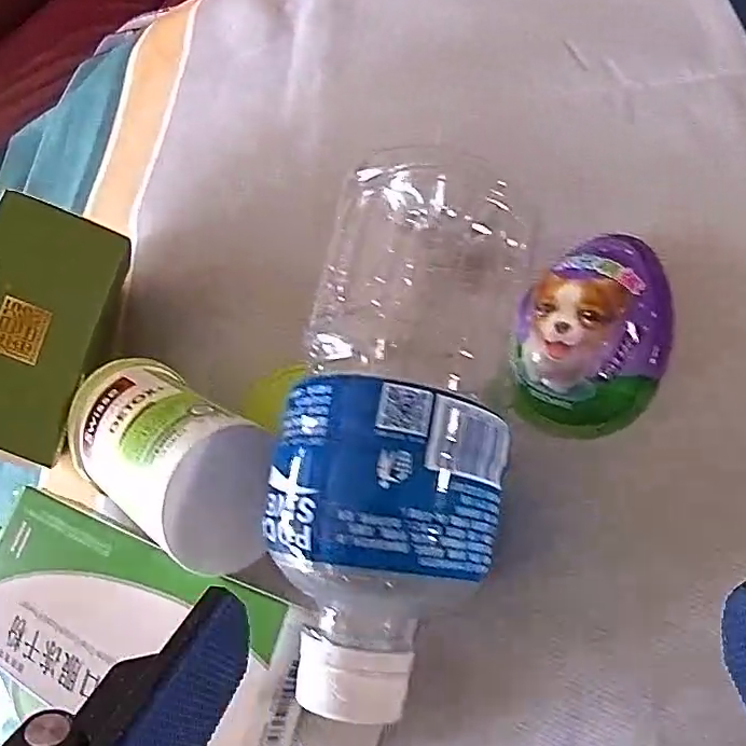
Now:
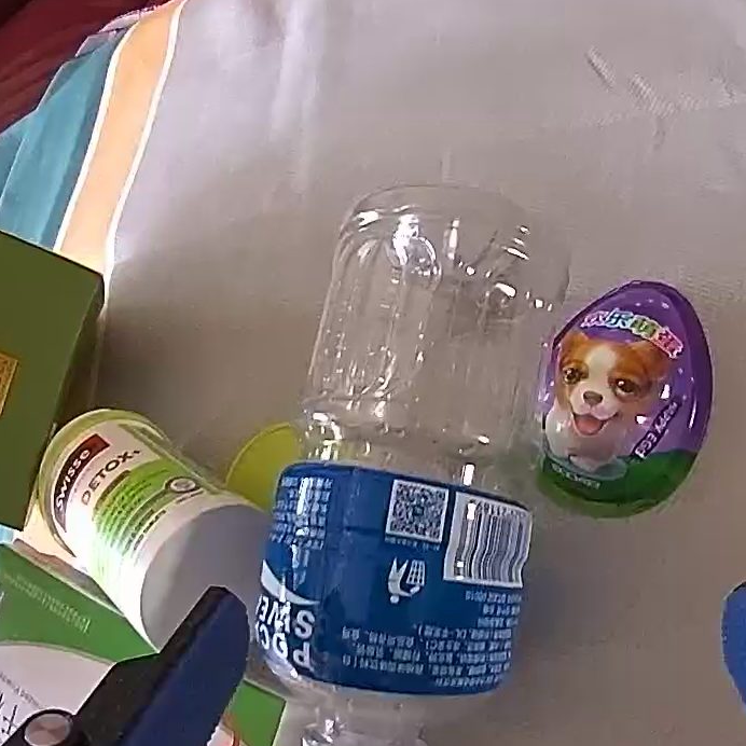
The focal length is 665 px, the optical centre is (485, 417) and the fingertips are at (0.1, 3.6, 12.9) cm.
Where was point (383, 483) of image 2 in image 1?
[376, 387]
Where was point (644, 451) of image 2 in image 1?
[609, 373]
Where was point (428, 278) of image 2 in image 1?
[417, 221]
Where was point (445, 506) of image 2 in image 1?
[429, 405]
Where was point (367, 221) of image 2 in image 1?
[365, 178]
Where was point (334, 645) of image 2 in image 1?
[331, 526]
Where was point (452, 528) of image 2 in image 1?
[434, 424]
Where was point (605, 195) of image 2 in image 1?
[576, 159]
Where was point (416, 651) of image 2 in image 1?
[403, 532]
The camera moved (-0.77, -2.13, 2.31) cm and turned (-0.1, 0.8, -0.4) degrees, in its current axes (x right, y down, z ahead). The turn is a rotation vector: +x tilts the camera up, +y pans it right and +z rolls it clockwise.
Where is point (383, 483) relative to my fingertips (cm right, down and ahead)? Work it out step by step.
Match in image 1: (376, 387)
Lens distortion: small
Without the rotation = (376, 387) rotated by (0.1, -0.8, 0.4) degrees = (367, 385)
Shift in y = 385 - 483 = -98 px
Pixels from centre = 385 - 417 = -32 px
Depth = (focal length * move down - pixels from centre * move ahead) / shift = (665 * (-2.13) - (-32) * 2.31) / (-98) = (-1416.45 - (-73.92)) / (-98) = -1342.53 / (-98) = 13.7 cm
Right of the camera = (x - centre x) * depth / focal length = (383 - 485) * 13.7 / 665 = -2.1 cm
Down from the camera = (y - centre y) * depth / focal length = (483 - 417) * 13.7 / 665 = 1.4 cm
Offset = (right, down, depth) - fingertips = (-2.1, 1.4, 13.7) - (0.1, 3.6, 12.9) = (-2.2, -2.2, 0.8) cm
Between the fingers? no
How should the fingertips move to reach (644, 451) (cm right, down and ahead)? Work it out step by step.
Match in image 1: (609, 373)
Lens distortion: small
Without the rotation = (609, 373) rotated by (0.1, -0.8, 0.4) degrees = (600, 373)
Shift in y = 373 - 451 = -78 px
Pixels from centre = 373 - 417 = -44 px
Depth = (focal length * move down - pixels from centre * move ahead) / shift = (665 * (-2.13) - (-44) * 2.31) / (-78) = (-1416.45 - (-101.64)) / (-78) = -1314.81 / (-78) = 16.9 cm
Right of the camera = (x - centre x) * depth / focal length = (644 - 485) * 16.9 / 665 = 4.0 cm
Down from the camera = (y - centre y) * depth / focal length = (451 - 417) * 16.9 / 665 = 0.9 cm
Offset = (right, down, depth) - fingertips = (4.0, 0.9, 16.9) - (0.1, 3.6, 12.9) = (3.9, -2.7, 4.0) cm
Between the fingers? no
